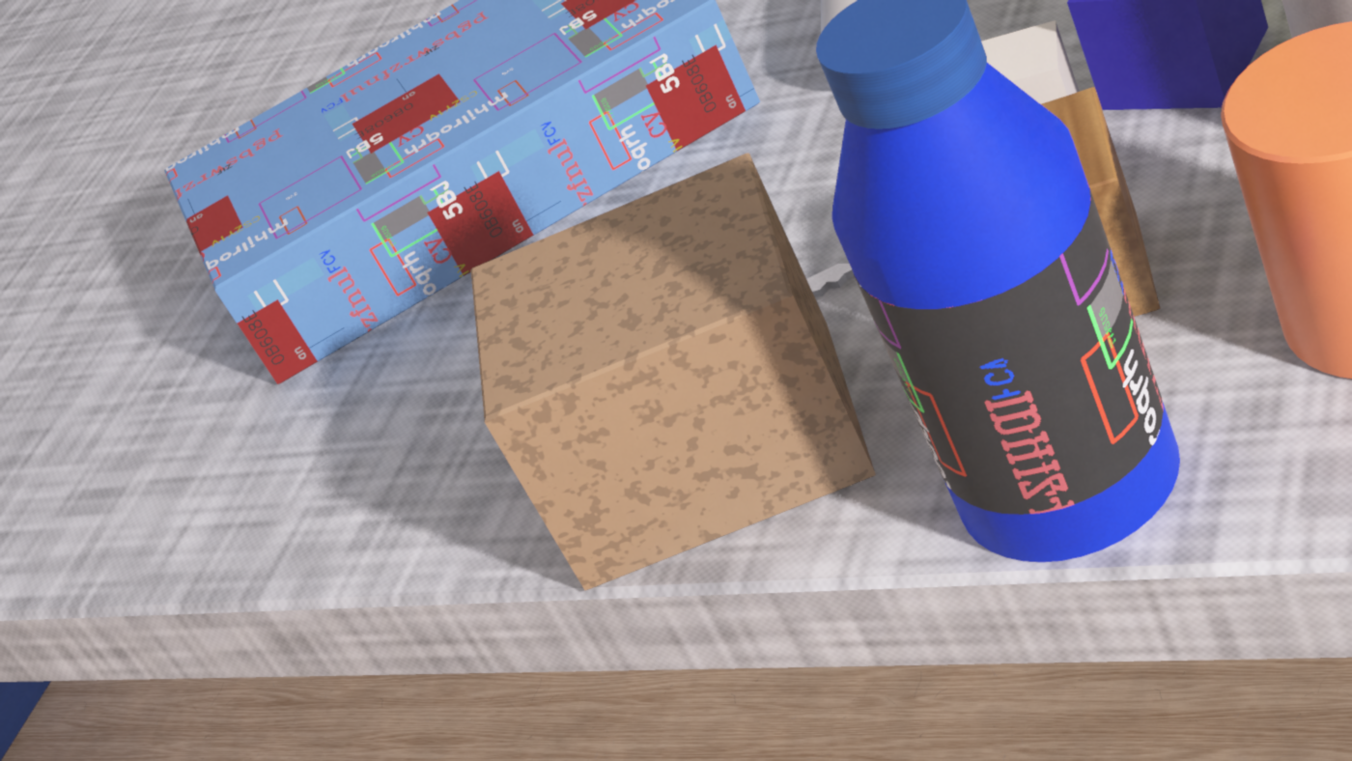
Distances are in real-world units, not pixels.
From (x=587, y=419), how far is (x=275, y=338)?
0.578 feet

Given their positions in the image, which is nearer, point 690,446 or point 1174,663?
point 690,446

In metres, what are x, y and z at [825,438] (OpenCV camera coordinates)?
(0.034, 0.013, 0.502)

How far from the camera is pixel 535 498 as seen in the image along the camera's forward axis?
1.646 ft

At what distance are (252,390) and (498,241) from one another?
3.35 inches

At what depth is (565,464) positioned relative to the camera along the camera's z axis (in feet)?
1.631

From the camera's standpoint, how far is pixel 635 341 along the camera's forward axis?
487 millimetres

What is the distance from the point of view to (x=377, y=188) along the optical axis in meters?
0.629

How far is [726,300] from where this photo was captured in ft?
1.591

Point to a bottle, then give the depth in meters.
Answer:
(993, 286), 0.422 meters

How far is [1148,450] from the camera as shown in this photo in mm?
460

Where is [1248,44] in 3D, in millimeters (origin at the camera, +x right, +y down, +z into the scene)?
(150, -88, 575)

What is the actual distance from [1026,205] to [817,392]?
9.2cm

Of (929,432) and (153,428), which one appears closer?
(929,432)

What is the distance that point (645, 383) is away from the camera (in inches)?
19.17

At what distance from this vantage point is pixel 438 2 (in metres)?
0.801

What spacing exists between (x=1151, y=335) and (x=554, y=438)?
0.464ft
